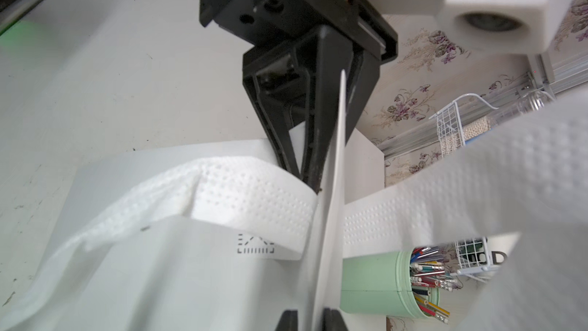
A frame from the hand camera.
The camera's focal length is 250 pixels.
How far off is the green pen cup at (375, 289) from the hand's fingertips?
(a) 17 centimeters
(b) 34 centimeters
(b)
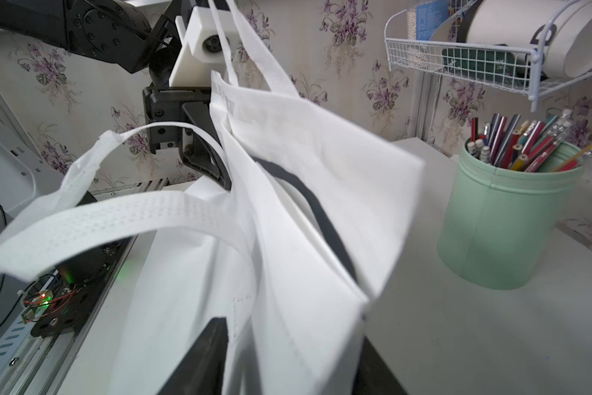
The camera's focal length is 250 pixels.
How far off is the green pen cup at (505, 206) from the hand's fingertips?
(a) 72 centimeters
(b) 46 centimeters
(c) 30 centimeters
(c)
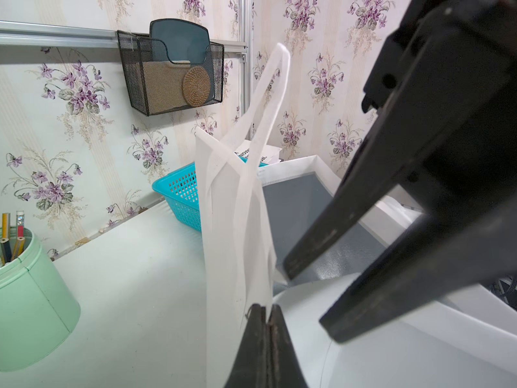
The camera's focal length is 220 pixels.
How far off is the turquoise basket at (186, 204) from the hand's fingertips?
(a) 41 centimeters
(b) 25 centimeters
(a)
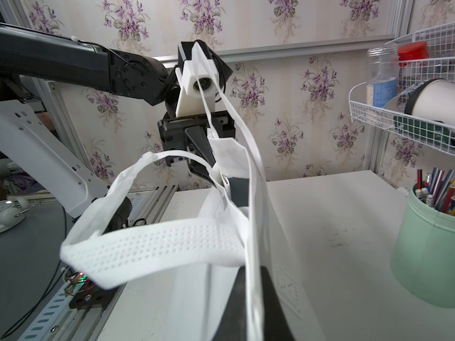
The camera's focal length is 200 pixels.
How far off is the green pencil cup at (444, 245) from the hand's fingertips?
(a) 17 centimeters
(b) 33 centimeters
(b)
